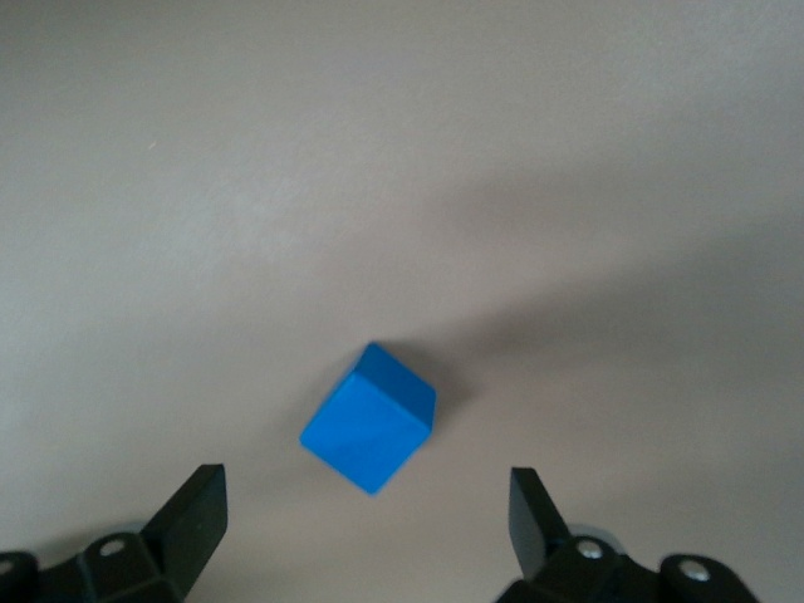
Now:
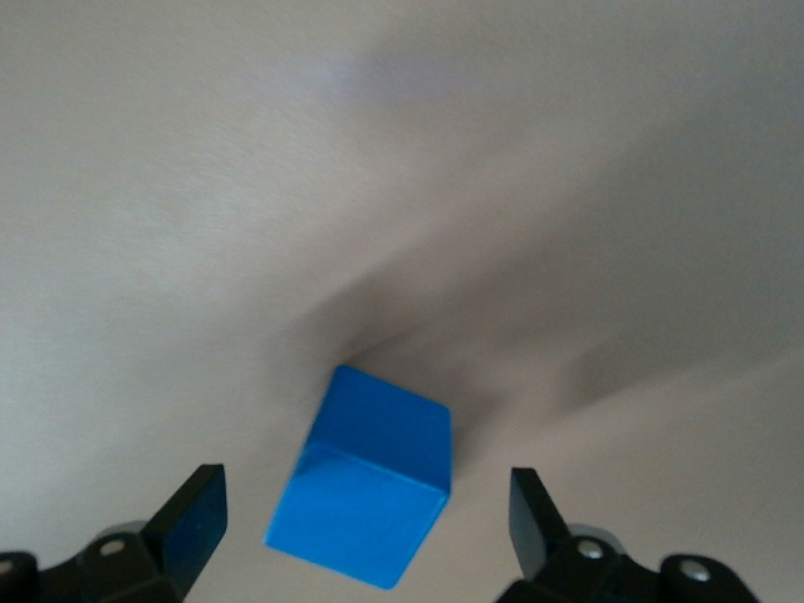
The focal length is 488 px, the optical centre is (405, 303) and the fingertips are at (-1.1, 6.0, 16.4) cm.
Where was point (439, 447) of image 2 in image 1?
[427, 405]
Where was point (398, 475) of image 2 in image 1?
[401, 409]
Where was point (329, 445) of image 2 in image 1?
[363, 379]
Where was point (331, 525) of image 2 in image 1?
[347, 435]
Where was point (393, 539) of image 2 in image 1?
[386, 454]
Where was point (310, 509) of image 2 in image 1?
[338, 420]
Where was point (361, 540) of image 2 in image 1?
[364, 451]
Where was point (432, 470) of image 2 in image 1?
[422, 413]
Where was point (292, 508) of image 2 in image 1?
[325, 417]
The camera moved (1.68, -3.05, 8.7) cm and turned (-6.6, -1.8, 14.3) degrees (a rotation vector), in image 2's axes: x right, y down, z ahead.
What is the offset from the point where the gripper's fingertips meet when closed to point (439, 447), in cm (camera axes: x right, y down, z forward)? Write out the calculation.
Match in image 1: (427, 405)
Lens distortion: small
Corrected for the turn = (427, 405) rotated by (6.6, 1.8, -14.3) degrees = (459, 338)
Parallax in y = 338 - 447 = -109 px
Pixels from centre = 338 - 303 = 35 px
Depth = (focal length × move down - pixels from centre × move ahead) / parallax = (488 × (-3.05) - 35 × 8.7) / (-109) = (-1488.4 - 304.5) / (-109) = -1792.9 / (-109) = 16.4 cm
Right of the camera = (x - centre x) × depth / focal length = (439 - 405) × 16.4 / 488 = 1.1 cm
Down from the camera = (y - centre y) × depth / focal length = (447 - 303) × 16.4 / 488 = 4.8 cm
Offset = (right, down, depth) - fingertips = (1.1, 4.8, 16.4) - (-1.1, 6.0, 16.4) = (2.2, -1.2, 0.0) cm
Is that point where the fingertips would close? maybe
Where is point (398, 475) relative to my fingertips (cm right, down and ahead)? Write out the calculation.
Match in image 1: (401, 409)
Lens distortion: small
Corrected for the turn = (401, 409) rotated by (6.6, 1.8, -14.3) degrees = (435, 348)
Parallax in y = 348 - 475 = -127 px
Pixels from centre = 348 - 303 = 45 px
Depth = (focal length × move down - pixels from centre × move ahead) / parallax = (488 × (-3.05) - 45 × 8.7) / (-127) = (-1488.4 - 391.5) / (-127) = -1879.9 / (-127) = 14.8 cm
Right of the camera = (x - centre x) × depth / focal length = (398 - 405) × 14.8 / 488 = -0.2 cm
Down from the camera = (y - centre y) × depth / focal length = (475 - 303) × 14.8 / 488 = 5.2 cm
Offset = (right, down, depth) - fingertips = (-0.2, 5.2, 14.8) - (-1.1, 6.0, 16.4) = (0.9, -0.8, -1.6) cm
Is that point where the fingertips would close? yes
